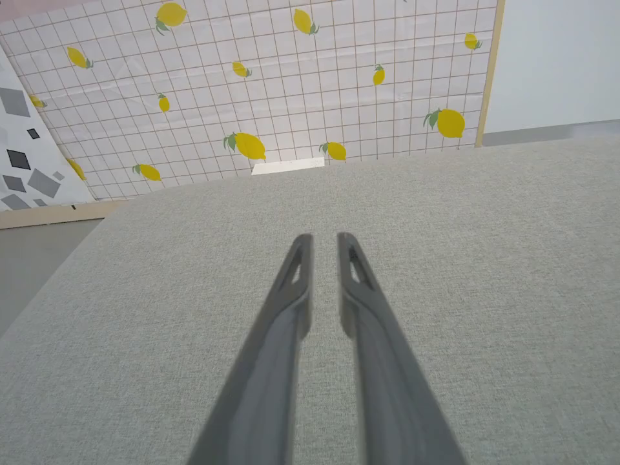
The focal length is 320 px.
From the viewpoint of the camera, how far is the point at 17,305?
871 millimetres

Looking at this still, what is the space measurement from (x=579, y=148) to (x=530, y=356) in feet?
1.149

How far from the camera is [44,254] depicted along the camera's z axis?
3.426 feet

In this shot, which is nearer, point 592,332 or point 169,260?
point 592,332

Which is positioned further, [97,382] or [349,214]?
[349,214]

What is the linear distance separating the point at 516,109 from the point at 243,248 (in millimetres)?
1160

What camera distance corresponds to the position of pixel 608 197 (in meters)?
0.297

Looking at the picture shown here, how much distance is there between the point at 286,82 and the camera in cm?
83.2

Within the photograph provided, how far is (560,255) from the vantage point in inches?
9.81

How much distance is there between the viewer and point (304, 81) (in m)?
0.829

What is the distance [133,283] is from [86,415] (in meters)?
0.124

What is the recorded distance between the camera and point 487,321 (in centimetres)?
21.8

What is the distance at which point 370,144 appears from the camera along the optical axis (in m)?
0.939

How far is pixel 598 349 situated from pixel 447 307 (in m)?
0.092

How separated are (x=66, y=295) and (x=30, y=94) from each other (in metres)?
0.887

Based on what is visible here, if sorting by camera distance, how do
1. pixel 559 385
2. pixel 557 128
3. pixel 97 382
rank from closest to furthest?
pixel 559 385 → pixel 97 382 → pixel 557 128

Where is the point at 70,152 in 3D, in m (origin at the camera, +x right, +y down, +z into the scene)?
(-0.749, -0.250, 0.973)

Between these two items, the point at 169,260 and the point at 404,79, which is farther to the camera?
the point at 404,79

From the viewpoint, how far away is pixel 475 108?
0.866 meters

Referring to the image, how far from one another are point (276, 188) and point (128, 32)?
0.694 metres

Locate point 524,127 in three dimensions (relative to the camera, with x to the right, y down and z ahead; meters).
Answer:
(0.771, -0.377, 1.092)

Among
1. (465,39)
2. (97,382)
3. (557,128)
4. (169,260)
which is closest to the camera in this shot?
(97,382)

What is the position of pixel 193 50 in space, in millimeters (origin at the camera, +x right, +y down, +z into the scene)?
(-296, -465, 785)
